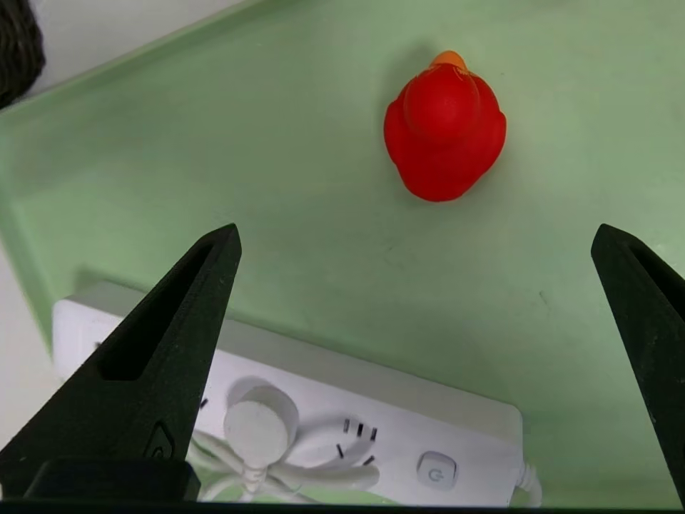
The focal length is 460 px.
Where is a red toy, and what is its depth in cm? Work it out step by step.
Location: (445, 123)
Edge pixels: (400, 173), (488, 87)
Apparent size = √((488 - 400)² + (173 - 87)²) = 123 px
True size ≈ 4.5 cm
Depth = focal length · true size / apparent size = 460 · 4.5 / 123 = 16.8 cm
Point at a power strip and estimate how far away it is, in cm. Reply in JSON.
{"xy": [439, 436], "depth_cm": 19.4}
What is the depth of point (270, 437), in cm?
19.8
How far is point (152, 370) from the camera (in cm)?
7.5
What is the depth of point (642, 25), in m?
0.168
